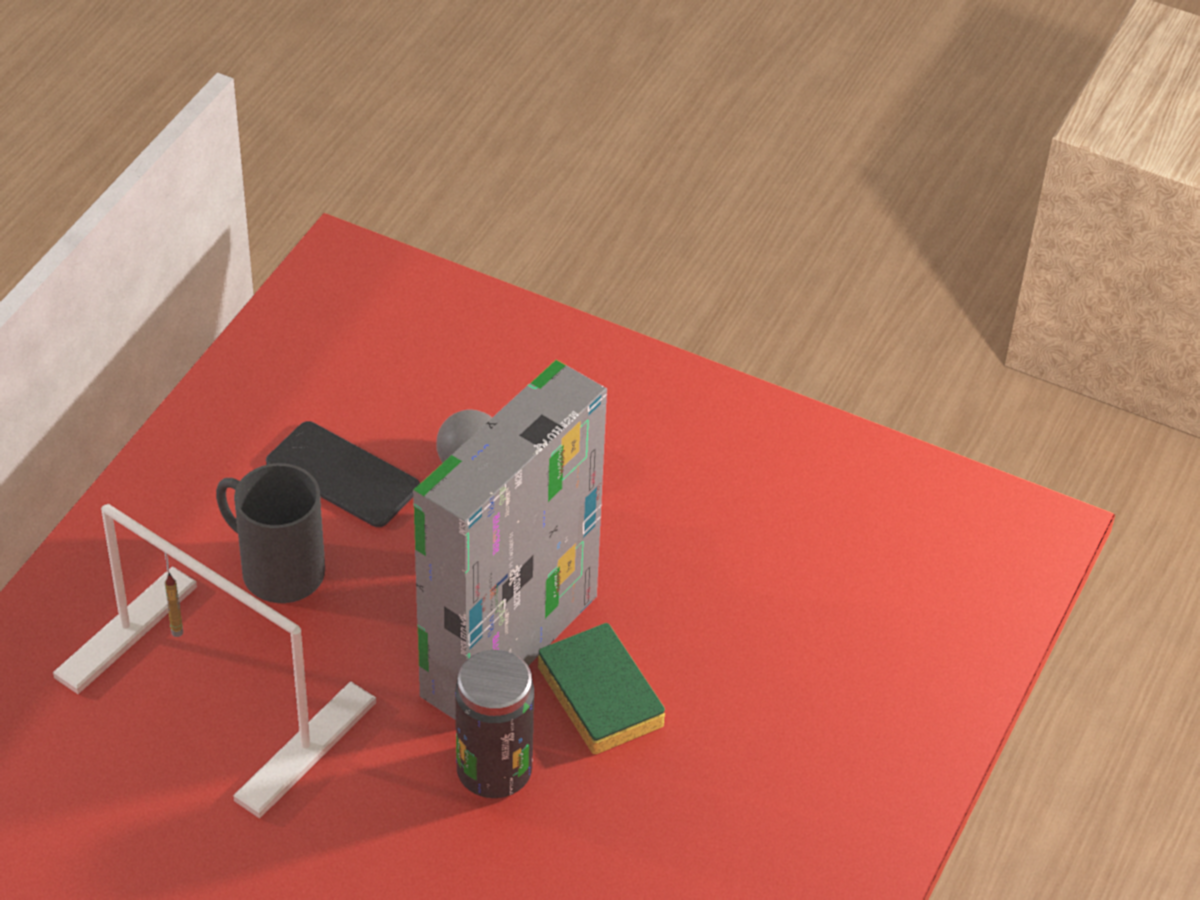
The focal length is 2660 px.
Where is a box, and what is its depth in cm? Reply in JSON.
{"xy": [510, 530], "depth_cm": 229.2}
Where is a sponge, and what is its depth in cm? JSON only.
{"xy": [601, 688], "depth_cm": 242.6}
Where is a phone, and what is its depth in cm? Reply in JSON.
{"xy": [347, 473], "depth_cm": 261.5}
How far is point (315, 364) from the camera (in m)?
2.724
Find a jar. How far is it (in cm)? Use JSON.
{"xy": [494, 724], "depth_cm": 228.4}
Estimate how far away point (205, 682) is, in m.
2.450
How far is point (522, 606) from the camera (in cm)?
239.4
